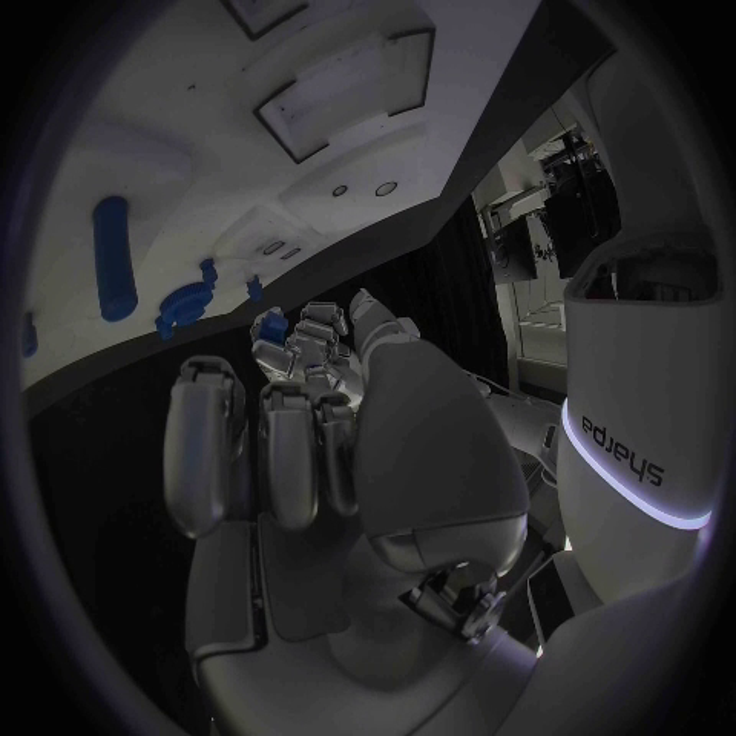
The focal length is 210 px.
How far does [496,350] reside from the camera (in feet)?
4.636

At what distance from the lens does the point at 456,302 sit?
1.389 m

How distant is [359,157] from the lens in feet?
0.358

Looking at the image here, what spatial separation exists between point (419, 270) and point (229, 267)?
1364mm

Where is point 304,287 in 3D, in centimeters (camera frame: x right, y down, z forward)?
(-13.4, -14.8, 46.2)

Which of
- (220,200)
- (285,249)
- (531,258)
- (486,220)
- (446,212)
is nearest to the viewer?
(220,200)

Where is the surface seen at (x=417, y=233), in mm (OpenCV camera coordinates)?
(129, -244, 429)

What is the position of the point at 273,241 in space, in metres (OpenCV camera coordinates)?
(-0.085, -0.097, 0.176)

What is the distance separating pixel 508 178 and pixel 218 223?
1485 millimetres

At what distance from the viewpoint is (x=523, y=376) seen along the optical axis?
3.540 m

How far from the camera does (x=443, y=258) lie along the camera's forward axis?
1.366 meters

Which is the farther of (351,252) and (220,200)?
(351,252)

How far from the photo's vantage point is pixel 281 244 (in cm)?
19.0

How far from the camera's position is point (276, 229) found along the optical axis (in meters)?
0.159

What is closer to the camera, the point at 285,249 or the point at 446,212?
the point at 285,249

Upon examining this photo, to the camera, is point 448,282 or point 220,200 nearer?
point 220,200

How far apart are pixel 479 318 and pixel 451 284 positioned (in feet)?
0.981

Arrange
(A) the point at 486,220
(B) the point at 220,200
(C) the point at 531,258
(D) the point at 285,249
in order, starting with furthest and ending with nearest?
(A) the point at 486,220, (C) the point at 531,258, (D) the point at 285,249, (B) the point at 220,200

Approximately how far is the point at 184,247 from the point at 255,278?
141mm

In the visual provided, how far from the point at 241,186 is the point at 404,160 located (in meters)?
0.118

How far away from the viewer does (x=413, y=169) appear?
5.75 inches

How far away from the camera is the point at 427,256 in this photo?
135.0 cm

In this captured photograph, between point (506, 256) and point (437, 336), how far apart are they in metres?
0.758
